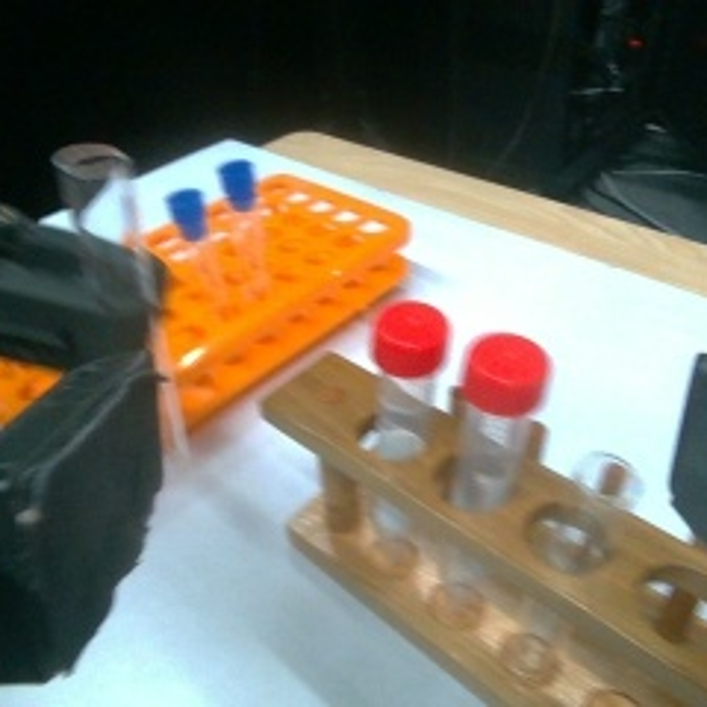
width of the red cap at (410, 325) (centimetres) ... 2
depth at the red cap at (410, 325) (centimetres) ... 17
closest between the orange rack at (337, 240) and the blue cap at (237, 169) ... blue cap
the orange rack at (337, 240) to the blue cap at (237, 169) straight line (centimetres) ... 10
